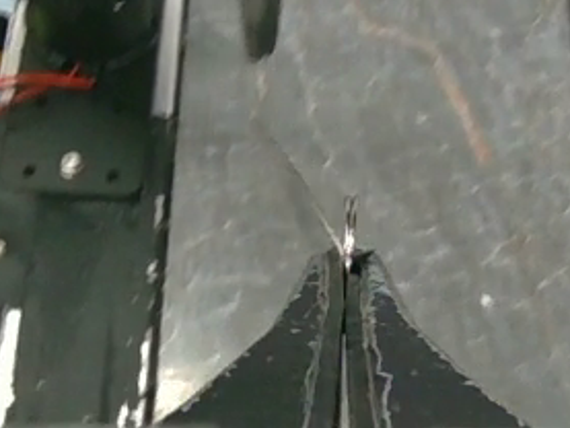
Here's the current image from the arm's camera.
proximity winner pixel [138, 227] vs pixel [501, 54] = pixel [138, 227]
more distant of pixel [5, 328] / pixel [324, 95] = pixel [324, 95]
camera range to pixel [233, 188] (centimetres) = 46.1
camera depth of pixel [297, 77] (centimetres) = 49.3
